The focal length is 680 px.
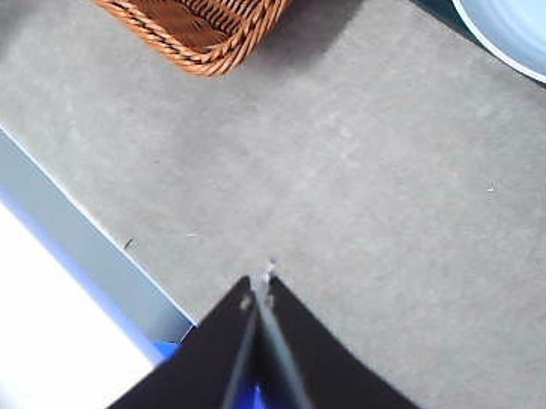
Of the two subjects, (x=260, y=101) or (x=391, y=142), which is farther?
(x=260, y=101)

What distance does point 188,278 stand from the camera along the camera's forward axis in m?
0.45

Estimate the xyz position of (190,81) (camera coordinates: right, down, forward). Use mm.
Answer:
(-58, -87, 473)

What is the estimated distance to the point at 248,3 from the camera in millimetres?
449

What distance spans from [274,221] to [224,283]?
0.05 m

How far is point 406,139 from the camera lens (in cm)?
40.6

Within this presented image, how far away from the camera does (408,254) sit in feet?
1.30

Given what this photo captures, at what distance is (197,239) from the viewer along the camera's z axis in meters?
0.45

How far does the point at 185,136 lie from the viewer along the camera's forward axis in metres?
0.47

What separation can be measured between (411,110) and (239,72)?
12.2 centimetres

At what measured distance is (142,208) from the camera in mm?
473

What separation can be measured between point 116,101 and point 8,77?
11.2 centimetres

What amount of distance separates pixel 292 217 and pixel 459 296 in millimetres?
111

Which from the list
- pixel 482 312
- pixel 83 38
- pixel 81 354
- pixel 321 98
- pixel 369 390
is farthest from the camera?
pixel 83 38

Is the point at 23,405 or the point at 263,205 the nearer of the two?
the point at 263,205

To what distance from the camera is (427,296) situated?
38.9cm

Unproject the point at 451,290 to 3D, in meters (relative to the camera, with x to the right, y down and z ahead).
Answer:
(0.100, 0.048, 0.384)

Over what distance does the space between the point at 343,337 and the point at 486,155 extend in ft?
0.44

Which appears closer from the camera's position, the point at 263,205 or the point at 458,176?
the point at 458,176

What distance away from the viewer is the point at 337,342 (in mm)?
102

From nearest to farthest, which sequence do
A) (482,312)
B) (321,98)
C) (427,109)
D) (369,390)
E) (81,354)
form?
1. (369,390)
2. (482,312)
3. (427,109)
4. (321,98)
5. (81,354)

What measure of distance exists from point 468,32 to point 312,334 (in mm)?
328

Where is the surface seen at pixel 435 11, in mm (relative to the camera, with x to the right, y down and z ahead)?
(97, -116, 403)
